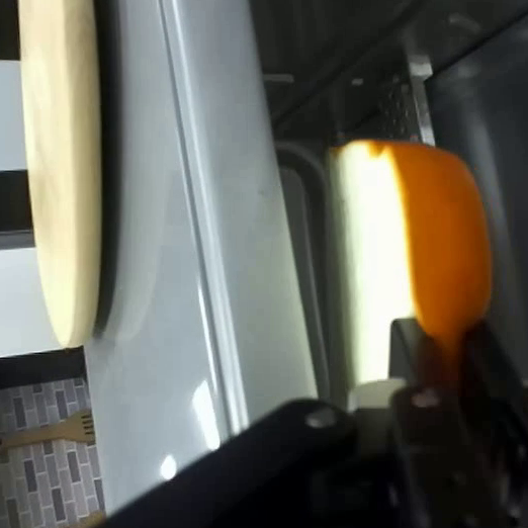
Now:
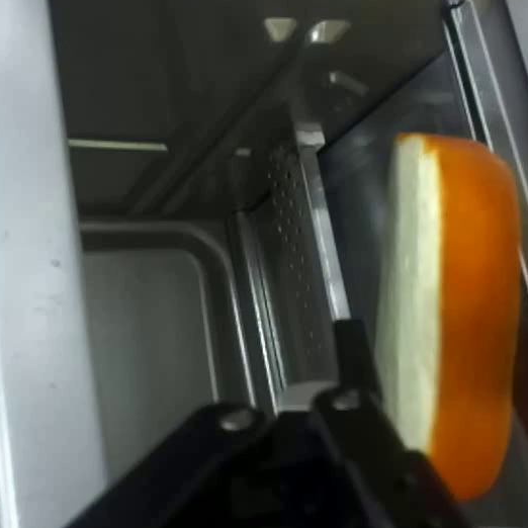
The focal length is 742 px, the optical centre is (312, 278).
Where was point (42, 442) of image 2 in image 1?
[259, 333]
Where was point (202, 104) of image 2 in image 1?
[333, 42]
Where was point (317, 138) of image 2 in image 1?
[425, 69]
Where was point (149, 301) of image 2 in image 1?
hidden
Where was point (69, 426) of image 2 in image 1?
[277, 321]
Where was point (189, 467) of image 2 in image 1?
on the gripper
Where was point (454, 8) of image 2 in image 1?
out of view
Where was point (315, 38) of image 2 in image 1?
out of view
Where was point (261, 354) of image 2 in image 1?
hidden
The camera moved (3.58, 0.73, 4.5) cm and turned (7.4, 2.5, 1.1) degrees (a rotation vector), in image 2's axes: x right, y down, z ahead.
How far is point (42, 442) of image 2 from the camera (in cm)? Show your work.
Same point in image 1: (259, 333)
Lens distortion: small
Without the rotation = (259, 333) rotated by (-7.4, -2.5, -1.1) degrees = (227, 433)
Disparity in x = 227 − 42 = 185 px
Pixels from centre = 227 − 312 = -85 px
Depth = (focal length × move right − pixels from centre × move ahead) / disparity = (742 × 3.58 − (-85) × 4.5) / 185 = (2656.36 − (-382.5)) / 185 = 3038.86 / 185 = 16.4 cm
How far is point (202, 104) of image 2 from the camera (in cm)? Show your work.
Same point in image 1: (333, 42)
Lens distortion: small
Without the rotation = (333, 42) rotated by (-7.4, -2.5, -1.1) degrees = (297, 144)
Disparity in x = 297 − 202 = 95 px
Pixels from centre = 297 − 312 = -15 px
Depth = (focal length × move right − pixels from centre × move ahead) / disparity = (742 × 3.58 − (-15) × 4.5) / 95 = (2656.36 − (-67.5)) / 95 = 2723.86 / 95 = 28.7 cm
